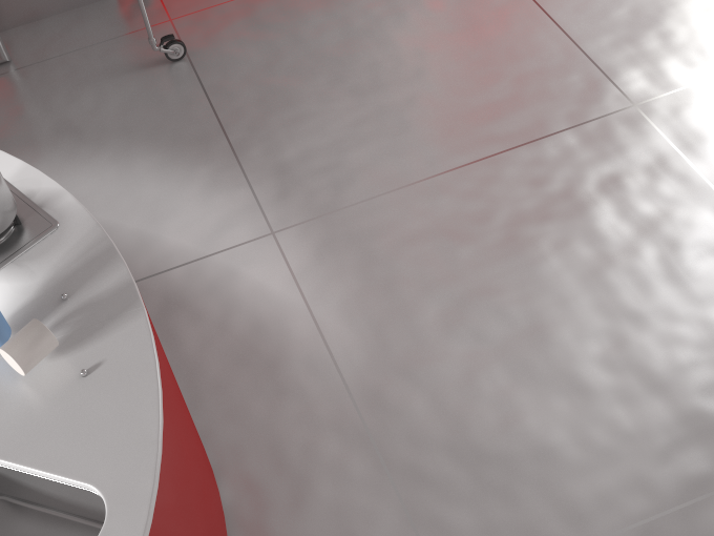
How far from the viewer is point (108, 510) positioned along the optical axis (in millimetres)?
1785

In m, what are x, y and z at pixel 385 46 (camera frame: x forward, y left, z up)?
(4.10, -0.12, 0.96)

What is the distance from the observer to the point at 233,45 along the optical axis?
4200 mm

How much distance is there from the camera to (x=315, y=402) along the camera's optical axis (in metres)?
2.95

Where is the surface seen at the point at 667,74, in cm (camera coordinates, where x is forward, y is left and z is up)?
(382, -123, 77)

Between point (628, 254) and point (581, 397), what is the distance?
611 millimetres

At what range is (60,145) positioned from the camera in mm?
3859

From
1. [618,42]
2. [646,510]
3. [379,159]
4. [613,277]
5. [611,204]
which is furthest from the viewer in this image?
[618,42]

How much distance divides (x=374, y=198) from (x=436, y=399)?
91 centimetres

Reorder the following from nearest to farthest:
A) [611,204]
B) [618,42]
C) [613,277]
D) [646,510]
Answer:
[646,510] < [613,277] < [611,204] < [618,42]

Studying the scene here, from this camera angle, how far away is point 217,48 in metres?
4.19

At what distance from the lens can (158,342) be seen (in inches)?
85.2

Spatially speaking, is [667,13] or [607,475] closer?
[607,475]

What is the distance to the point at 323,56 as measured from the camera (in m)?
4.09

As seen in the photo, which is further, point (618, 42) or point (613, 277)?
point (618, 42)

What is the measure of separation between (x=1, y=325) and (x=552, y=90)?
2.52 m

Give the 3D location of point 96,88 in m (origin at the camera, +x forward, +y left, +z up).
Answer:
(4.08, 1.15, 0.79)

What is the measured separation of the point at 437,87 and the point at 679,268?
4.16 feet

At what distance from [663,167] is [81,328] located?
90.2 inches

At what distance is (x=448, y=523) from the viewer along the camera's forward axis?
2.65 metres

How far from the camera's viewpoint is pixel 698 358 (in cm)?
295

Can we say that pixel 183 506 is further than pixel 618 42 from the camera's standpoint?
No

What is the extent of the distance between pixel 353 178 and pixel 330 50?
0.80 m
